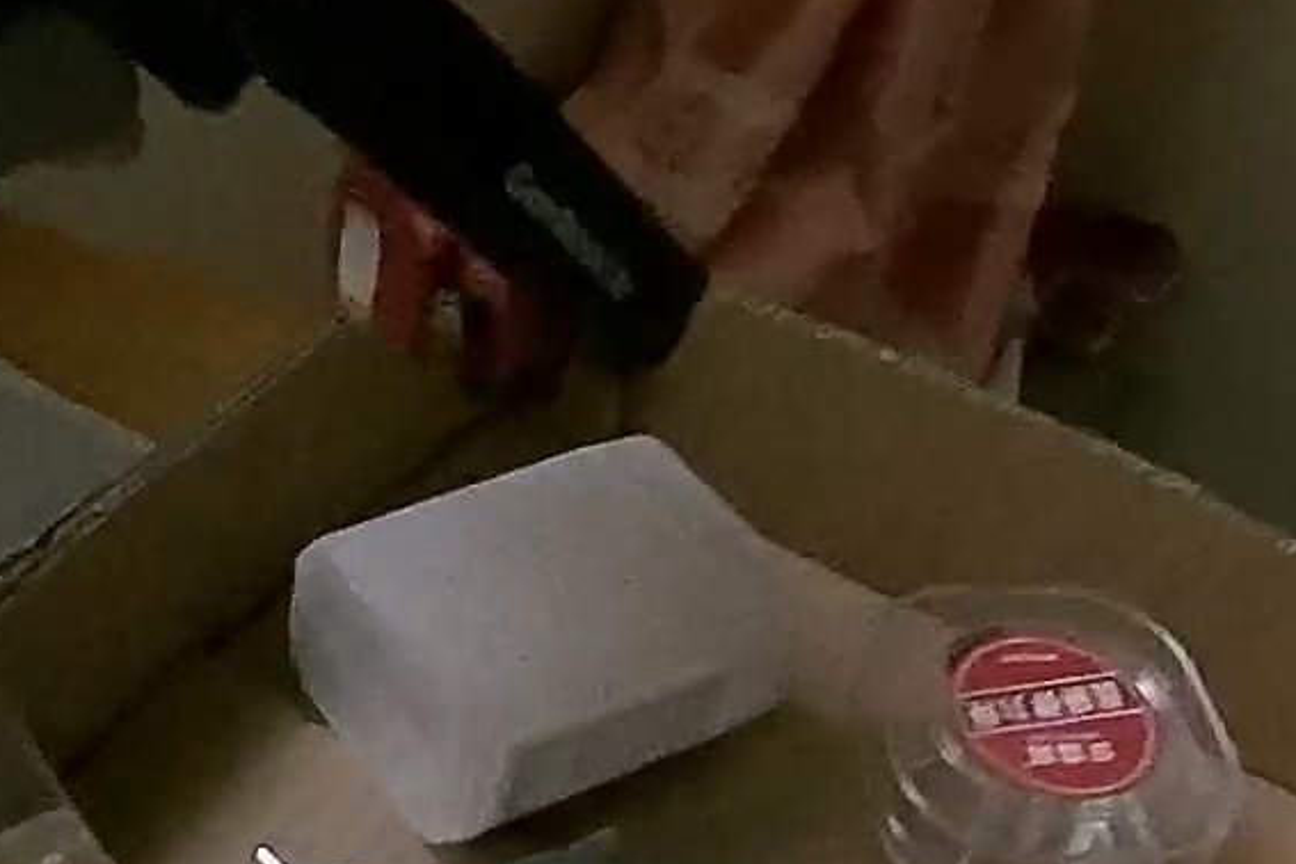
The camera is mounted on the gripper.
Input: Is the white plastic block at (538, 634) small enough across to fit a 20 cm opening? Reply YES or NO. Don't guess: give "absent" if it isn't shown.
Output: YES.
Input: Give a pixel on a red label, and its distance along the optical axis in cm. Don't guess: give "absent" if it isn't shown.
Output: (1050, 712), 31.8 cm
